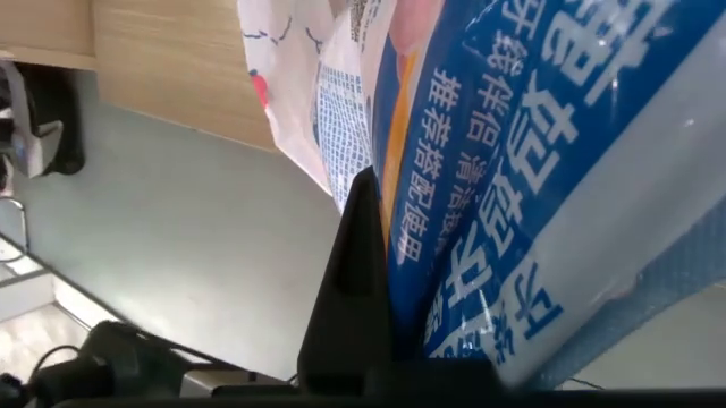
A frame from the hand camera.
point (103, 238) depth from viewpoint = 193 cm
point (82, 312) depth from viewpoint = 217 cm
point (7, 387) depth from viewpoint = 42 cm
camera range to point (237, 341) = 159 cm
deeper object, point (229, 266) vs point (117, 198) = point (117, 198)
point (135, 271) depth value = 184 cm
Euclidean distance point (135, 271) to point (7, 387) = 160 cm
